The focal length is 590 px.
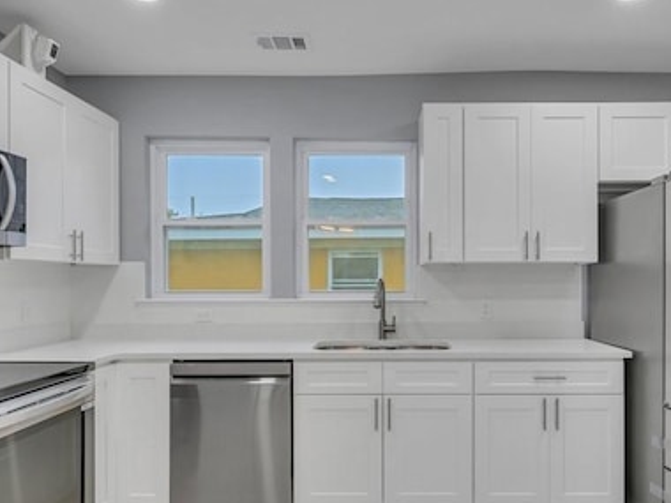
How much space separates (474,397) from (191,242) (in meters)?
2.06

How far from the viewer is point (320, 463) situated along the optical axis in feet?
9.76

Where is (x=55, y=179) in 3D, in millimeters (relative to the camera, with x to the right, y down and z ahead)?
(-1383, -353, 3069)

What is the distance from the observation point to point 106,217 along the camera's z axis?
360 centimetres

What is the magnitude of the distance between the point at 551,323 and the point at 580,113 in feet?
4.12

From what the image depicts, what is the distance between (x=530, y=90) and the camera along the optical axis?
361 centimetres

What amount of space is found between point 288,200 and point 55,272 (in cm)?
144

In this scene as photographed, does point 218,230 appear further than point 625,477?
Yes

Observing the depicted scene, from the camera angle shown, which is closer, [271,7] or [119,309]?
[271,7]

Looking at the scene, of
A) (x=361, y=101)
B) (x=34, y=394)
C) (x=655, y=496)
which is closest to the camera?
(x=34, y=394)

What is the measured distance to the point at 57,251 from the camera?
3.06 meters

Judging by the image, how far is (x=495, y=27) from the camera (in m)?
3.03

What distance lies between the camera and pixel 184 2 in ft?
9.46

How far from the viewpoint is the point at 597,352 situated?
290cm

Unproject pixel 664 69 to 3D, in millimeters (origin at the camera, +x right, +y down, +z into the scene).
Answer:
(2014, -1108, 3500)

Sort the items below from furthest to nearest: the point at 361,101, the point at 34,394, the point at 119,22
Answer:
the point at 361,101, the point at 119,22, the point at 34,394

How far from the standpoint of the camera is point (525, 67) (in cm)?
355

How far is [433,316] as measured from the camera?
3.60m

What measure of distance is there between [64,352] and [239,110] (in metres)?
1.76

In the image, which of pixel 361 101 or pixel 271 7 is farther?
pixel 361 101

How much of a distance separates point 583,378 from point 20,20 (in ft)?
11.0

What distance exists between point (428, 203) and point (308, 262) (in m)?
0.91

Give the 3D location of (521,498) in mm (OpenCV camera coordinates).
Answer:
(956, 1267, 2863)
